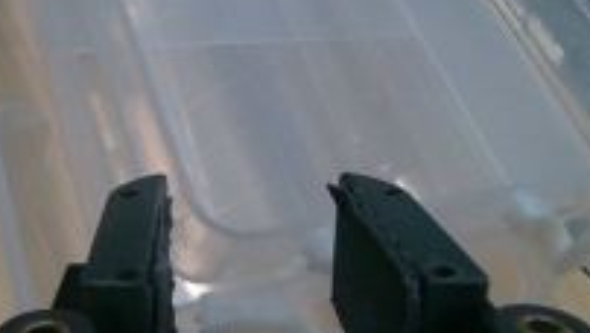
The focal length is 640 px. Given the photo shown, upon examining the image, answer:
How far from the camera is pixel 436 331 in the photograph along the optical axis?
3.07 inches

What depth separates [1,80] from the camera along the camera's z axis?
0.293 m

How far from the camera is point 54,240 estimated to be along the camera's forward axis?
262 mm

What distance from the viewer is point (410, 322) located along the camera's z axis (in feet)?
0.258

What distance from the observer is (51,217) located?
0.876ft

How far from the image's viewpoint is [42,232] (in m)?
0.262

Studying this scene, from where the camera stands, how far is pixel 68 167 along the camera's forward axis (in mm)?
284

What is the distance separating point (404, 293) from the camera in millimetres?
80
